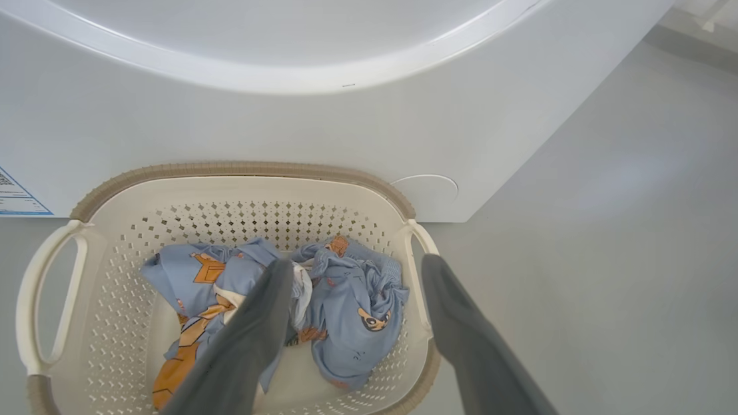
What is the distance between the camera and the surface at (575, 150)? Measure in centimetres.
Around 67.9 centimetres.
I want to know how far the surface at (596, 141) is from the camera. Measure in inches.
Estimated at 28.3 inches.
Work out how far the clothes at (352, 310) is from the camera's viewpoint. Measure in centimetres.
Looks like 28.8 centimetres.
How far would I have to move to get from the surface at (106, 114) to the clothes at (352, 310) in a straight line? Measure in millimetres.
Somewhere around 245 millimetres.
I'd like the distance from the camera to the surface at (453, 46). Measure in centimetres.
Roughly 23.5 centimetres from the viewpoint.
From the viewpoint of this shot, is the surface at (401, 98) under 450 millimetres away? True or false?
true
